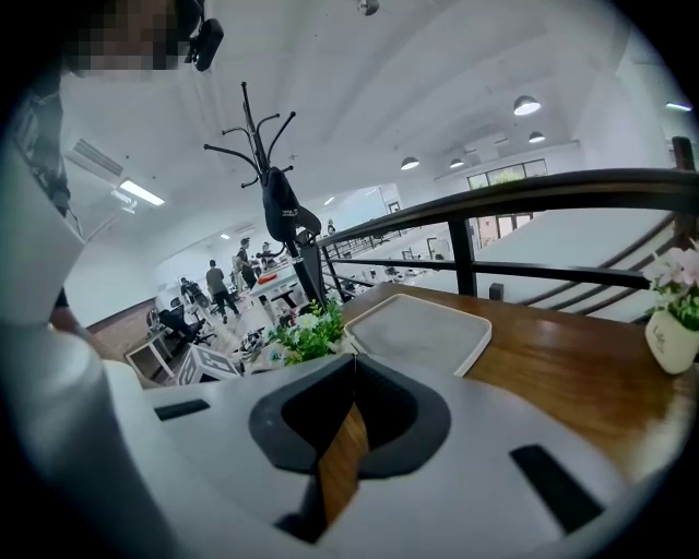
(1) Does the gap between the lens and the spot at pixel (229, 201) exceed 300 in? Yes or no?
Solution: no
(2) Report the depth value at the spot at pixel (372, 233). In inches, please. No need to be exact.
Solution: That's 33 in.
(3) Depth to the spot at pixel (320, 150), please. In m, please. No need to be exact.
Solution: Somewhere near 3.37 m.
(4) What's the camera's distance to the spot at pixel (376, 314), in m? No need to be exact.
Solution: Around 0.48 m.
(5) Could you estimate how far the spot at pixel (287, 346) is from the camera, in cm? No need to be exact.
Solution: 29 cm or so.
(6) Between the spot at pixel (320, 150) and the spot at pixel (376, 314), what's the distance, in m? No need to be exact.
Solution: It's about 4.36 m.
